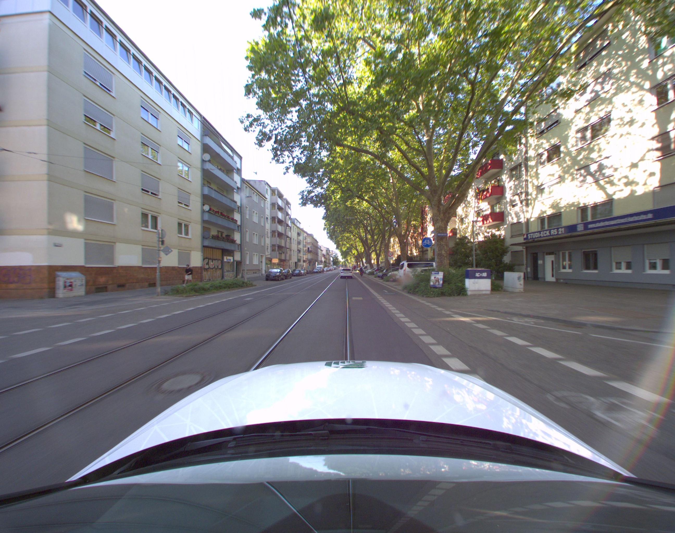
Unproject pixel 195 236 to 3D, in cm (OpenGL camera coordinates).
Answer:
(-1471, 281, -2534)

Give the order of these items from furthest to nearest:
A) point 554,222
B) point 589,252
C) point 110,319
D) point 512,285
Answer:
1. point 554,222
2. point 589,252
3. point 512,285
4. point 110,319

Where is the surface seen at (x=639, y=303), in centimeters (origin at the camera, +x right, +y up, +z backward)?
(1094, -141, -928)

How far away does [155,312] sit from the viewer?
29.6ft

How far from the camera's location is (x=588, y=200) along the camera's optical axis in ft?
58.1

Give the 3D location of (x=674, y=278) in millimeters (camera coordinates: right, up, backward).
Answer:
(17044, -669, -12971)

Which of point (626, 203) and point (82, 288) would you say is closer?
point (82, 288)

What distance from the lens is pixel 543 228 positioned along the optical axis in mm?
22245

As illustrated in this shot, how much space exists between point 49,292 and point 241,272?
76.5 ft

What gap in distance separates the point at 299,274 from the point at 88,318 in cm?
4051

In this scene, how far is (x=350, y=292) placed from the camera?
48.6ft

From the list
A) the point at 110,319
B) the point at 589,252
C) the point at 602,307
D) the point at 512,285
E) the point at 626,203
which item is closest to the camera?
the point at 110,319

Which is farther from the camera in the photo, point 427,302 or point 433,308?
point 427,302

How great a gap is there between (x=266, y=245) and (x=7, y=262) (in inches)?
1386

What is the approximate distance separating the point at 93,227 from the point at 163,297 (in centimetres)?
648

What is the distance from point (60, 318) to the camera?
27.2 feet

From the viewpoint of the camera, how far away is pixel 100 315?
28.7ft

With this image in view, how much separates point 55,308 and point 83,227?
6389 mm

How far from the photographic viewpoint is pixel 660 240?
44.1 feet

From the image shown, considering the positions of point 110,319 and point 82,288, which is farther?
point 82,288

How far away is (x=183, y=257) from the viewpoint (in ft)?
77.5

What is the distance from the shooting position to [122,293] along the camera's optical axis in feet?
51.3

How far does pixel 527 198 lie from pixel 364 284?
17.2m
